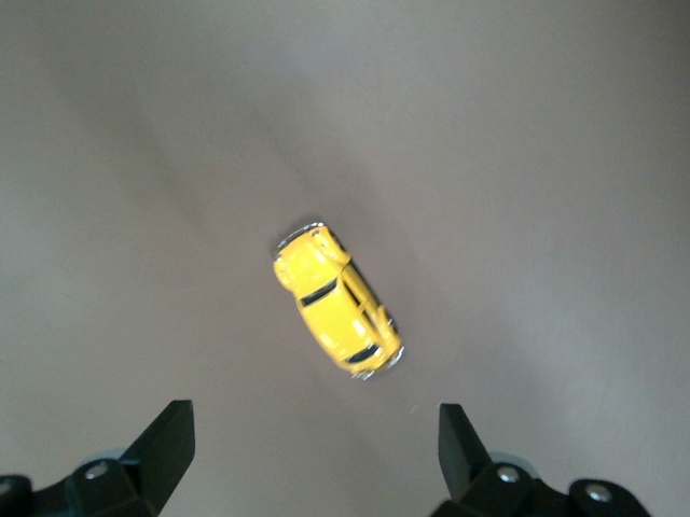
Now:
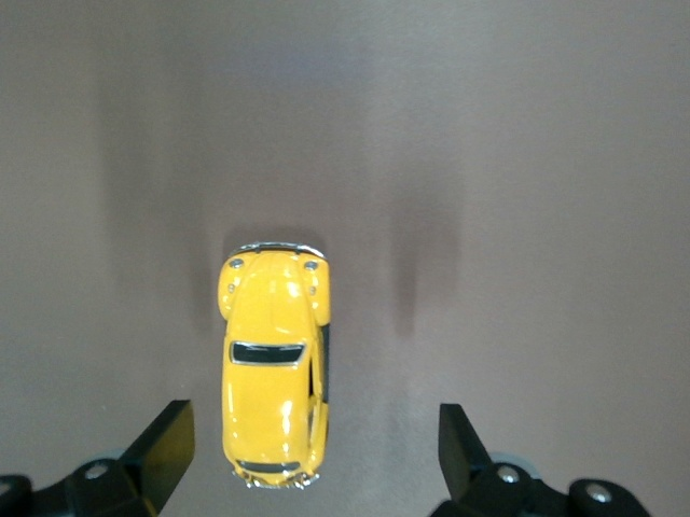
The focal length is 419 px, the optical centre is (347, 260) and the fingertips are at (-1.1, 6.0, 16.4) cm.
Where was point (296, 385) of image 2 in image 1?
[346, 302]
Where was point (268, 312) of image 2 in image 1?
[308, 272]
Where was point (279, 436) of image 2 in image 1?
[360, 337]
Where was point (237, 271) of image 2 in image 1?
[282, 261]
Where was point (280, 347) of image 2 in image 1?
[324, 286]
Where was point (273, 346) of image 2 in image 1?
[320, 288]
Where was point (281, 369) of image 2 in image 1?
[331, 297]
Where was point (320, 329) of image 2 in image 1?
[346, 265]
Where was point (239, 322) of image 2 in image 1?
[297, 286]
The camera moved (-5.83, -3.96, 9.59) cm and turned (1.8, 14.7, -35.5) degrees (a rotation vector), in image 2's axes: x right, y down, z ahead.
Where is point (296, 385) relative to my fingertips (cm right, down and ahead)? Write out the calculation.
In image 1: (346, 302)
Lens distortion: small
Without the rotation = (346, 302) rotated by (-1.8, -14.7, 35.5) degrees = (213, 274)
Disparity in y = 274 - 385 = -111 px
Pixels from centre = 274 - 260 = 14 px
Depth = (focal length * move down - pixels from centre * move ahead) / disparity = (419 * (-3.96) - 14 * 9.59) / (-111) = (-1659.24 - 134.26) / (-111) = -1793.5 / (-111) = 16.2 cm
Right of the camera = (x - centre x) * depth / focal length = (296 - 347) * 16.2 / 419 = -2.0 cm
Down from the camera = (y - centre y) * depth / focal length = (385 - 260) * 16.2 / 419 = 4.8 cm
From the fingertips = (right, down, depth) - fingertips = (-2.0, 4.8, 16.2) - (-1.1, 6.0, 16.4) = (-0.9, -1.2, -0.2) cm
Between the fingers? maybe
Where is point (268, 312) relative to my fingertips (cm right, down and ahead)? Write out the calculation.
In image 1: (308, 272)
Lens distortion: small
Without the rotation = (308, 272) rotated by (-1.8, -14.7, 35.5) degrees = (198, 225)
Disparity in y = 225 - 312 = -87 px
Pixels from centre = 225 - 260 = -35 px
Depth = (focal length * move down - pixels from centre * move ahead) / disparity = (419 * (-3.96) - (-35) * 9.59) / (-87) = (-1659.24 - (-335.65)) / (-87) = -1323.59 / (-87) = 15.2 cm
Right of the camera = (x - centre x) * depth / focal length = (268 - 347) * 15.2 / 419 = -2.9 cm
Down from the camera = (y - centre y) * depth / focal length = (312 - 260) * 15.2 / 419 = 1.9 cm
From the fingertips = (right, down, depth) - fingertips = (-2.9, 1.9, 15.2) - (-1.1, 6.0, 16.4) = (-1.8, -4.1, -1.2) cm
Between the fingers? no
